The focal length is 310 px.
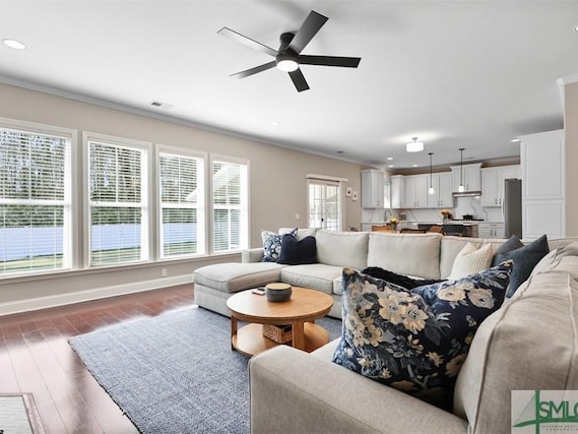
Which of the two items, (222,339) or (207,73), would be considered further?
(207,73)

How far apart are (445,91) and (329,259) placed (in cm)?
252

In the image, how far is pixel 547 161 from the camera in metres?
4.19

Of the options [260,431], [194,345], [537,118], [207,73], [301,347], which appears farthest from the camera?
[537,118]

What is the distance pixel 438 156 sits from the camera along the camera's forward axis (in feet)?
25.7

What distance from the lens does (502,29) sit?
2.51 metres

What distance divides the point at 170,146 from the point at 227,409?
4.04m

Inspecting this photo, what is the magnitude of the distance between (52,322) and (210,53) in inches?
124

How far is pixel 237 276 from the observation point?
323 centimetres

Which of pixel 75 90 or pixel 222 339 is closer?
pixel 222 339

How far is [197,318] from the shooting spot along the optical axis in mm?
3241

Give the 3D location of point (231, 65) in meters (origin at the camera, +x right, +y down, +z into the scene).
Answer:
(-0.59, -1.55, 3.16)

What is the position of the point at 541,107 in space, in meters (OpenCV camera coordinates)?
(3.58, -1.55, 4.33)

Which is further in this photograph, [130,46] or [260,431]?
[130,46]

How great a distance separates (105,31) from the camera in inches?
100

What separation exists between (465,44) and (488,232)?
7.06 metres

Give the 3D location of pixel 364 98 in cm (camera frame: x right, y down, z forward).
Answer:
(98, -156, 402)

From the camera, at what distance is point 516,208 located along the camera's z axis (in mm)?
5492

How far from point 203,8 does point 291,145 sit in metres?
4.50

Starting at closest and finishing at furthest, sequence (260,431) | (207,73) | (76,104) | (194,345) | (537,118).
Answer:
(260,431) → (194,345) → (207,73) → (76,104) → (537,118)

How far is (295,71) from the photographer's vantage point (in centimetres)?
280

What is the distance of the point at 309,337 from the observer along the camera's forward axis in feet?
8.06

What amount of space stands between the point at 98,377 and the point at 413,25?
11.5ft
